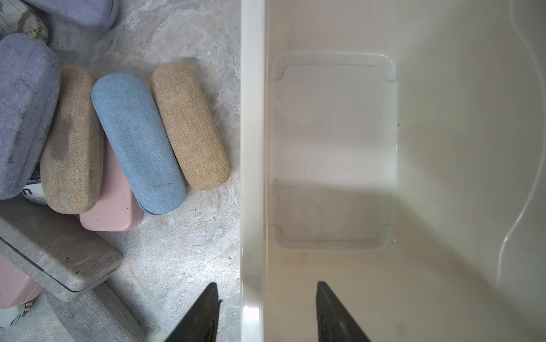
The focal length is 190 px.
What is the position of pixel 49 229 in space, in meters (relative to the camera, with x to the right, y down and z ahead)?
(-0.275, 0.066, 0.219)

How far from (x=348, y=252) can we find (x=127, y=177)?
1.029 ft

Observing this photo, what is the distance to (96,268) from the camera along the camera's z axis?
0.219 metres

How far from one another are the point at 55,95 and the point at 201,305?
0.865ft

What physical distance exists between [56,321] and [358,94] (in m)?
0.548

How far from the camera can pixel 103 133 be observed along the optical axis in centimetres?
23.1

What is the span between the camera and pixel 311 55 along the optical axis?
29.4 cm

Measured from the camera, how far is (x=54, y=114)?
0.666ft

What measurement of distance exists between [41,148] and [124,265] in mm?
170

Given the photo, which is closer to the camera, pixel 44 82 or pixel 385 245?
pixel 44 82

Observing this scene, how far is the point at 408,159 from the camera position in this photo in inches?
10.89

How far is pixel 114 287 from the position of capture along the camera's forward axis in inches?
10.38

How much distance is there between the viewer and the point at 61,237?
0.721 ft

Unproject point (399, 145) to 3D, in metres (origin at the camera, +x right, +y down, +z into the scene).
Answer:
(0.184, -0.034, 0.291)

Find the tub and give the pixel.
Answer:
[252,148]

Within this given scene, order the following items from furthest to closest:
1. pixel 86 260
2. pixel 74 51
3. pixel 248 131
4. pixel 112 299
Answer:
1. pixel 74 51
2. pixel 112 299
3. pixel 86 260
4. pixel 248 131

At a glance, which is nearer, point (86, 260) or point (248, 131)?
point (248, 131)

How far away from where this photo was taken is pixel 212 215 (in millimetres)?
277
